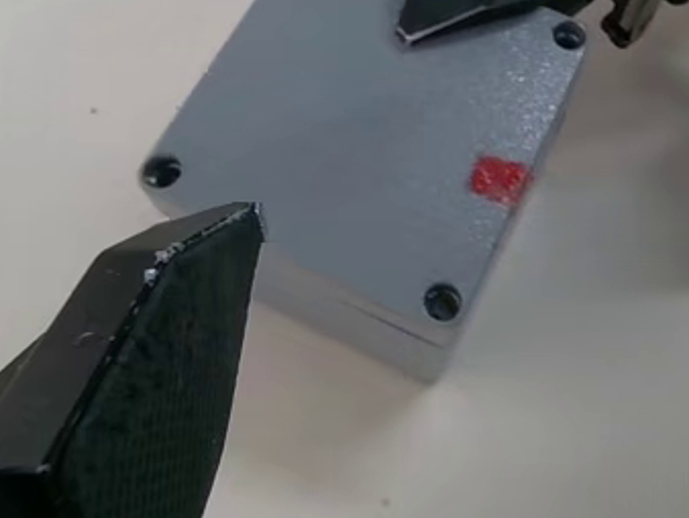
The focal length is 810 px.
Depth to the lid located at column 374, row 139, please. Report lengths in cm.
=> 16.7 centimeters, roughly.
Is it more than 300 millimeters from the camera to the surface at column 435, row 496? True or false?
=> False
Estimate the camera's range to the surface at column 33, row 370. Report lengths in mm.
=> Somewhere near 68 millimeters.
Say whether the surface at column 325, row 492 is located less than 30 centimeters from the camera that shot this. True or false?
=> True
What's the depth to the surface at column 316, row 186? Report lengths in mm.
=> The depth is 166 millimeters.
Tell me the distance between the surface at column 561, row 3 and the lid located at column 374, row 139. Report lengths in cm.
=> The distance is about 6.3 centimeters.
